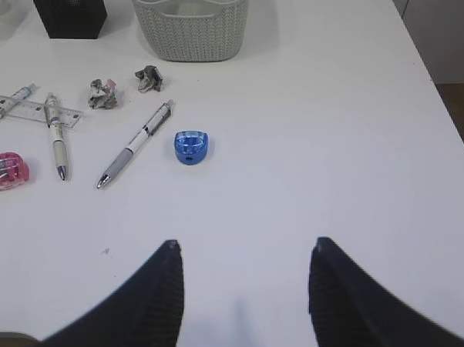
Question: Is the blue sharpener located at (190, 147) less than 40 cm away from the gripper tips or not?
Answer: yes

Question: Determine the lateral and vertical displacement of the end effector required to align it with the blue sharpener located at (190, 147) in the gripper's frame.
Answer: 5.4 cm left; 7.6 cm down

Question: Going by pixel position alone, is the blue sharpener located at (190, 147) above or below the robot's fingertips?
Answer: above

